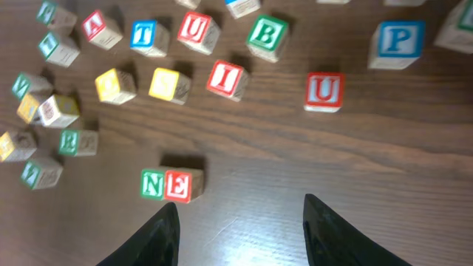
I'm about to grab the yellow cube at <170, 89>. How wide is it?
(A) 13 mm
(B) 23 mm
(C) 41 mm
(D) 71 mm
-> C
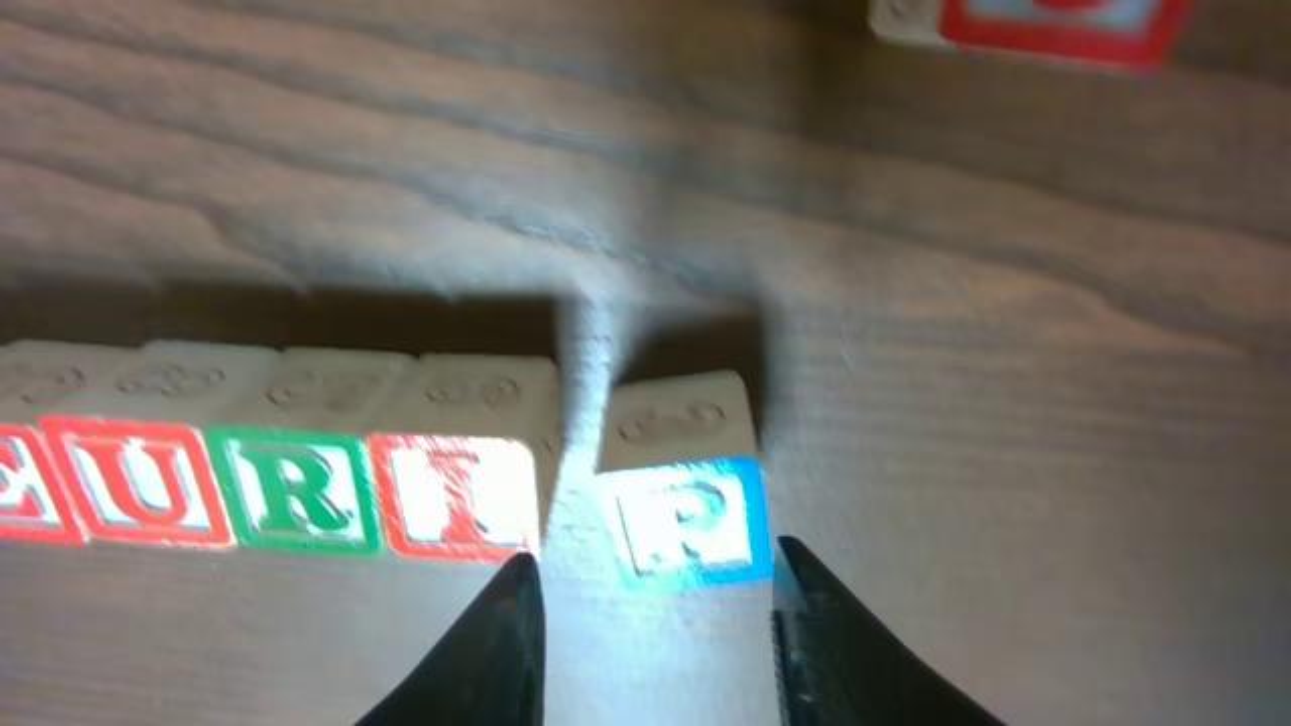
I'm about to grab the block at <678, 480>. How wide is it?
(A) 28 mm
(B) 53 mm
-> A
